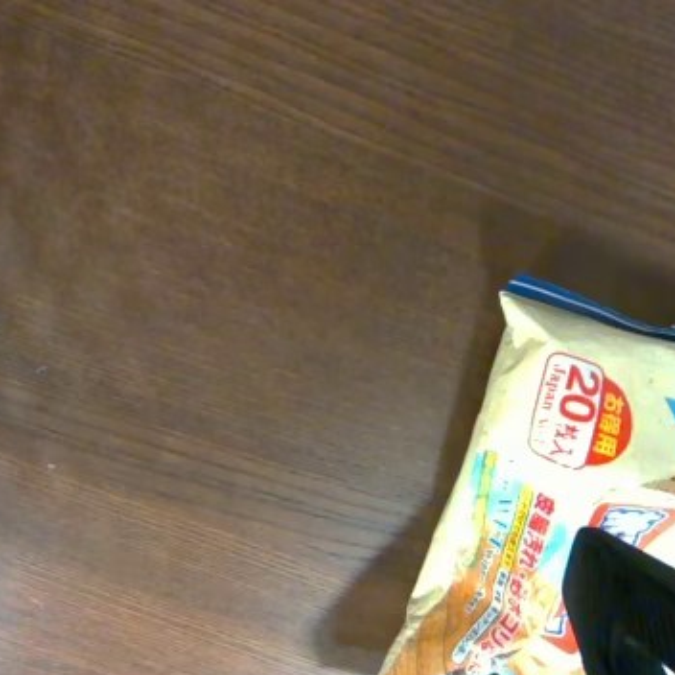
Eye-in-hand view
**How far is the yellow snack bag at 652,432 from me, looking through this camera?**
213 millimeters

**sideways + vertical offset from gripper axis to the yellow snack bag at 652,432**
135 millimeters to the right, then 48 millimeters down

